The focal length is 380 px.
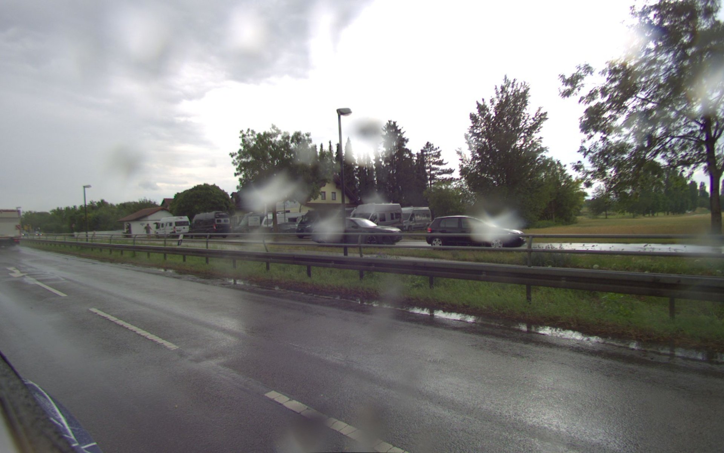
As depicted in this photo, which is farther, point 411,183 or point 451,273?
point 411,183

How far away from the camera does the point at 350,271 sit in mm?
10477

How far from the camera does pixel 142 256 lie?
21.1 m

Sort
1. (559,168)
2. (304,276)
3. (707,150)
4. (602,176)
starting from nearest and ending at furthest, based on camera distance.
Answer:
(304,276), (707,150), (602,176), (559,168)

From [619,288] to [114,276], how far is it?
1373 centimetres

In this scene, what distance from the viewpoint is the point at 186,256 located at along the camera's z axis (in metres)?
15.0

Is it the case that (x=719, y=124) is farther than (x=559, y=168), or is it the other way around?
(x=559, y=168)

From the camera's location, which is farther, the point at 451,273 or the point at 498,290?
the point at 498,290

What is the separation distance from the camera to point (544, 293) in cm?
764

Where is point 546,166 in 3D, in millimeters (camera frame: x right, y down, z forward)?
(16171, -4820, 31900)

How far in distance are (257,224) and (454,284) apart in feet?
110

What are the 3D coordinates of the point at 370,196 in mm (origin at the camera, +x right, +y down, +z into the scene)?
(2266, -4687, 62449)

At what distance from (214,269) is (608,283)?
38.2 ft

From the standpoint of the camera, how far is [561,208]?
52.7 meters

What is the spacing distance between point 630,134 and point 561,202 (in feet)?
104

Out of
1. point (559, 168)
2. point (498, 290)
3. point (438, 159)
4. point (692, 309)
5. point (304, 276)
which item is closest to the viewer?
point (692, 309)

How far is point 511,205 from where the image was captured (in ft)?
112

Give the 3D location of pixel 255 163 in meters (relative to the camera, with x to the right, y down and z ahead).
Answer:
(-8.76, -5.26, 32.83)

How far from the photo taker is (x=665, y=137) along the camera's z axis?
58.6 feet

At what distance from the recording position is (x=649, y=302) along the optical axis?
653 cm

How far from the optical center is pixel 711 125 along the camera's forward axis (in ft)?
56.0

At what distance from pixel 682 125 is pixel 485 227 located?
11.8 meters

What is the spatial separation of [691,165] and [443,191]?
21.8 metres
